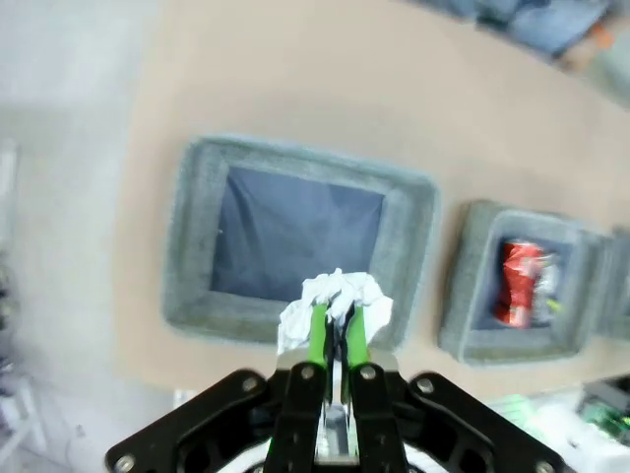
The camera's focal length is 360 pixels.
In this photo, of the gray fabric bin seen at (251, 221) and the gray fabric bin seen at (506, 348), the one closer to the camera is the gray fabric bin seen at (251, 221).
